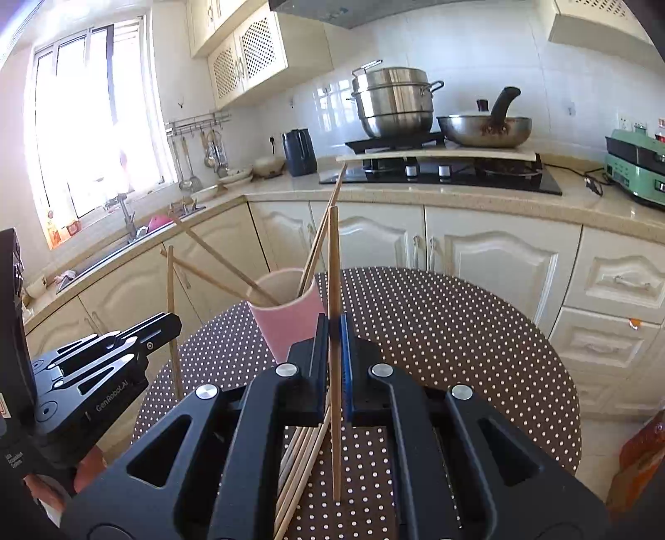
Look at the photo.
Query: Which one is closer up, the spot at (284, 401) or the spot at (413, 182)?
Result: the spot at (284, 401)
Query: camera to the spot at (318, 453) distance pls
Measure in centimetres. No need to be exact.
Result: 20 cm
Query: Identify whichever of the spot at (181, 86) and the spot at (487, 436) lies farther from the camera.
Result: the spot at (181, 86)
Query: Depth reading at the spot at (262, 268) (centimetres)? No need to be exact.
Result: 124 cm
